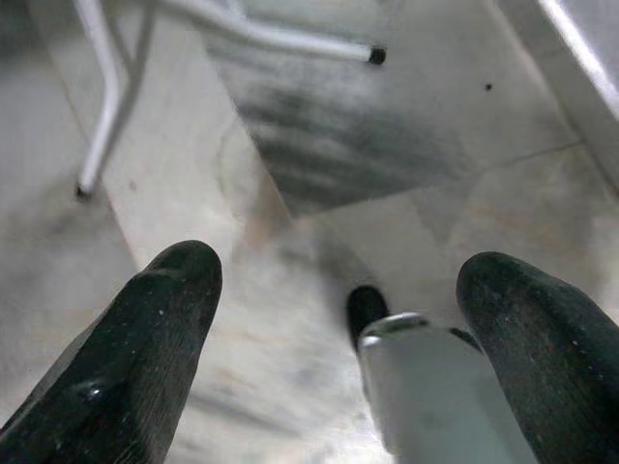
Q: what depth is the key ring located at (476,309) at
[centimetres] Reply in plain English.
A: I can't find the key ring in this picture.
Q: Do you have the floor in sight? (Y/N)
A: Y
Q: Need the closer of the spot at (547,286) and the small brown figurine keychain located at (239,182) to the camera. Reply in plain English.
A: I can't tell, because I don't see any small brown figurine keychain.
